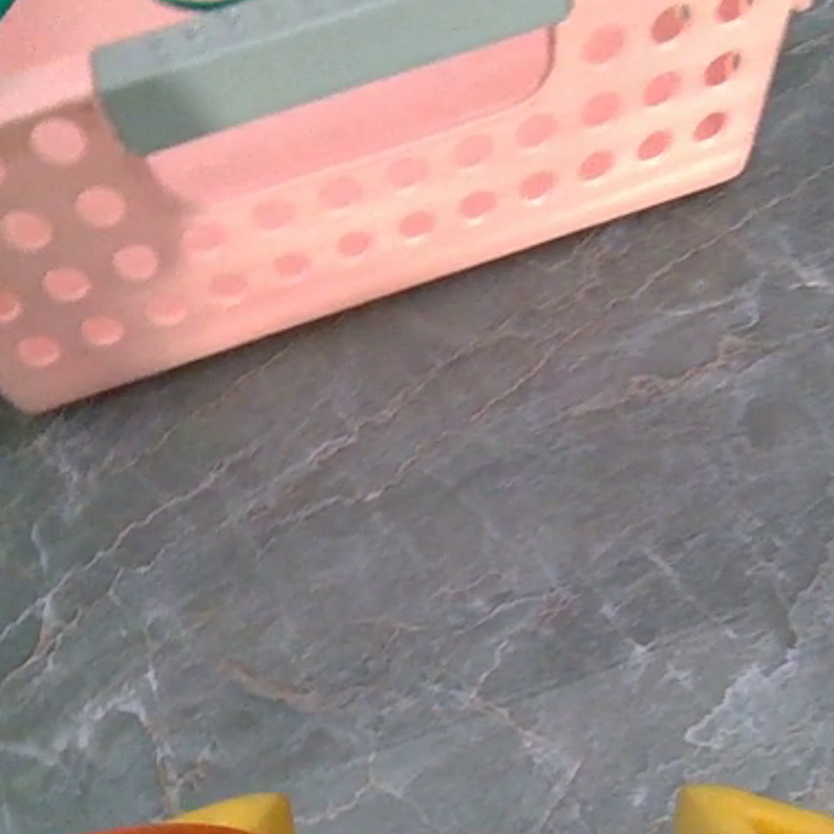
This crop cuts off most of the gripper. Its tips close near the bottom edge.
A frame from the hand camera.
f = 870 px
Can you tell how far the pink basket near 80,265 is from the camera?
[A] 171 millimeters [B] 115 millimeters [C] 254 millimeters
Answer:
A
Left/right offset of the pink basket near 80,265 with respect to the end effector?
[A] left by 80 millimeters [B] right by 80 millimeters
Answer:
A
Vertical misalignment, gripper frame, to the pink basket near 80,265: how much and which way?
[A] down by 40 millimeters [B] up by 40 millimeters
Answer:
B
